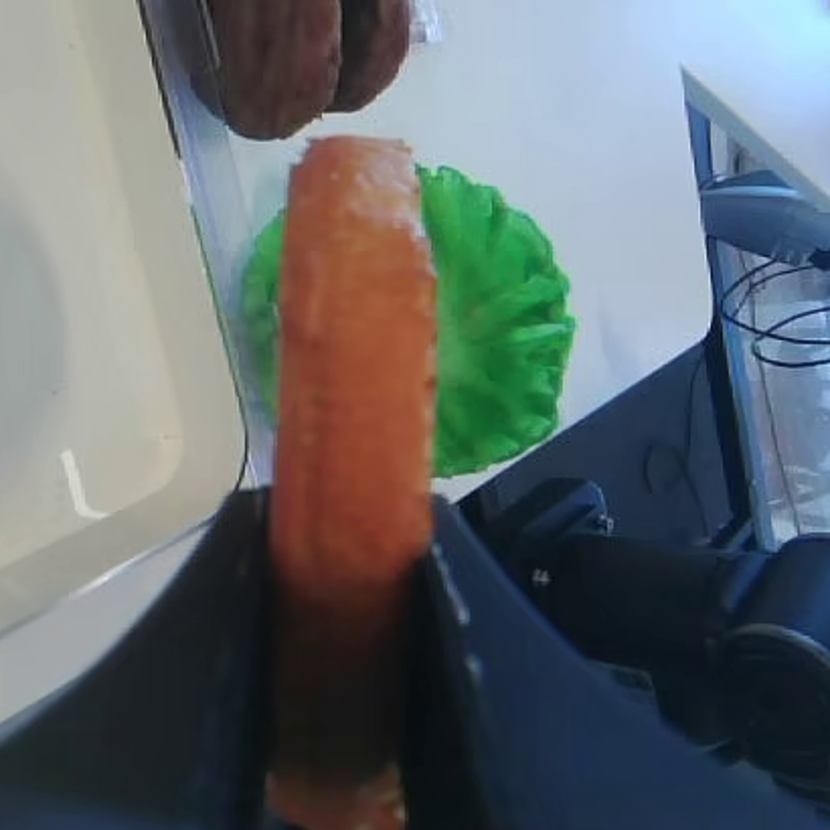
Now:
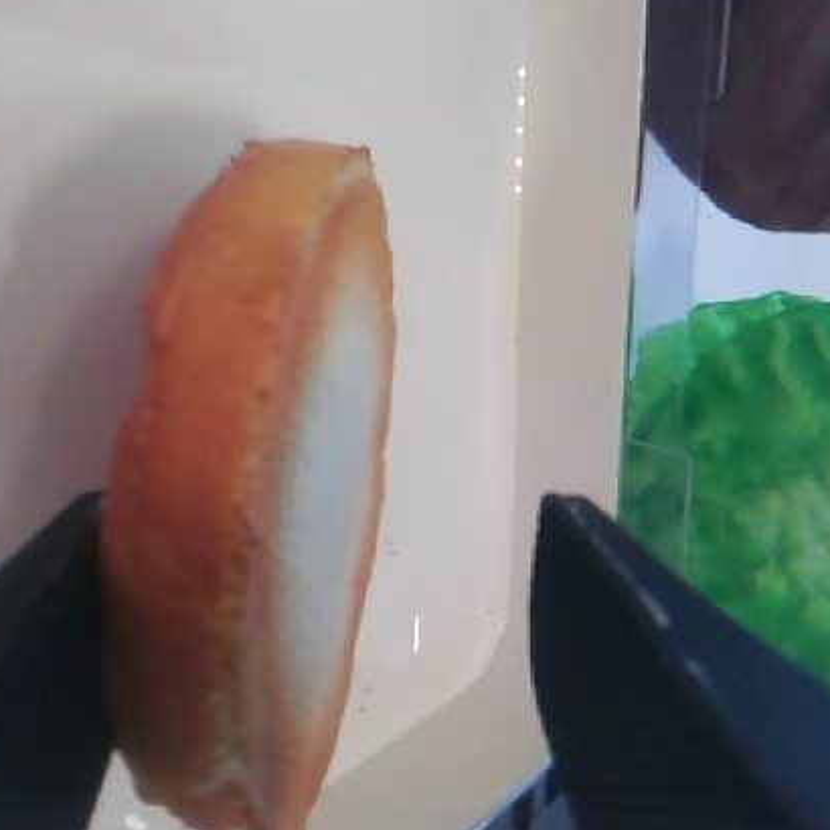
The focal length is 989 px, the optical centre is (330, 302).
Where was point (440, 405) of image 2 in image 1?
[79, 289]
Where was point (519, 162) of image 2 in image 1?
[102, 128]
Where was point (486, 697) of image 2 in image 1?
[176, 493]
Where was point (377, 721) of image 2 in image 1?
[81, 506]
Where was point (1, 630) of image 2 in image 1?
on the gripper
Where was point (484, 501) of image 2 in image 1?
[139, 355]
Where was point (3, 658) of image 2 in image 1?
on the gripper
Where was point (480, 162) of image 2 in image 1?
[68, 130]
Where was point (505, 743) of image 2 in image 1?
[189, 518]
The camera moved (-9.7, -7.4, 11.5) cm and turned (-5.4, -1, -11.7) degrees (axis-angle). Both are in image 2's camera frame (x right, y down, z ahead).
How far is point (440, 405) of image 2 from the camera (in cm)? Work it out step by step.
In image 1: (79, 289)
Lens distortion: small
With the camera's turn undone = (79, 289) rotated by (5.4, 1, 11.7) degrees = (113, 147)
Parallax in x = 113 - 440 = -327 px
Pixels from centre = 113 - 330 = -217 px
Depth = (focal length * move right - pixels from centre * move ahead) / parallax = (989 * (-9.7) - (-217) * 11.5) / (-327) = (-9593.3 - (-2495.5)) / (-327) = -7097.8 / (-327) = 21.7 cm
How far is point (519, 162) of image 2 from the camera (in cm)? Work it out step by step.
In image 1: (102, 128)
Lens distortion: small
With the camera's turn undone = (102, 128) rotated by (5.4, 1, 11.7) degrees = (165, -11)
Parallax in x = 165 - 519 = -354 px
Pixels from centre = 165 - 330 = -165 px
Depth = (focal length * move right - pixels from centre * move ahead) / parallax = (989 * (-9.7) - (-165) * 11.5) / (-354) = (-9593.3 - (-1897.5)) / (-354) = -7695.8 / (-354) = 21.7 cm
